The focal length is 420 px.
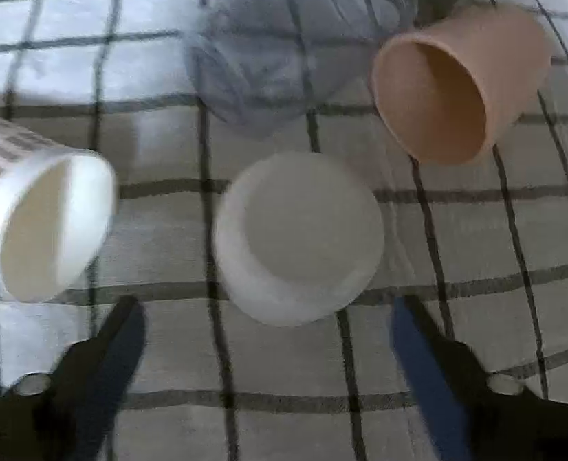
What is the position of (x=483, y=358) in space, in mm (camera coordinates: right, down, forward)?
(106, 70, 202)

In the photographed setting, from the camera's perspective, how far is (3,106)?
0.675 feet

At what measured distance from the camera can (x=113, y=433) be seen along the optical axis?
17.3cm

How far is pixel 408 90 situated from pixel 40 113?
21.0cm

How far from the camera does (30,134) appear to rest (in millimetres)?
156

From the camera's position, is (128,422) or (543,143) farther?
(543,143)

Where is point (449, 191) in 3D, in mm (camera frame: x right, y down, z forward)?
(93, -21, 225)

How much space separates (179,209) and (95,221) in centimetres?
4.2

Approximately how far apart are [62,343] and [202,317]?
0.072 meters

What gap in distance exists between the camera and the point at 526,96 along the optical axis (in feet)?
0.635

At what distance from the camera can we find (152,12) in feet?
0.772

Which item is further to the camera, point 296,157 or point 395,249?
point 395,249

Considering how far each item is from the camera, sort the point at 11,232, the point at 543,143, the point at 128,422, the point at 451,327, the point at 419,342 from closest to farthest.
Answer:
the point at 419,342 → the point at 11,232 → the point at 128,422 → the point at 451,327 → the point at 543,143

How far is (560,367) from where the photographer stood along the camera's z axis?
0.204 m

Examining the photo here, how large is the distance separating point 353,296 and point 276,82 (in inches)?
3.76

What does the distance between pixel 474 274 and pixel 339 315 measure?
0.080 m

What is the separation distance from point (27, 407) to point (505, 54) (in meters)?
0.230

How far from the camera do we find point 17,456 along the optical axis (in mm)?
52

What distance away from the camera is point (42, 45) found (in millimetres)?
220

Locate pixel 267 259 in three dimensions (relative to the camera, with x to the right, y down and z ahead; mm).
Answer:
(-5, 9, 138)

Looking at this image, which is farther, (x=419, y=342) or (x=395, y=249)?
(x=395, y=249)

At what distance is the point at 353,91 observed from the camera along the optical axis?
0.770 ft

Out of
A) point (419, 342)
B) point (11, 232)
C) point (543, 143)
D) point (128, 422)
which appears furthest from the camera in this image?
point (543, 143)
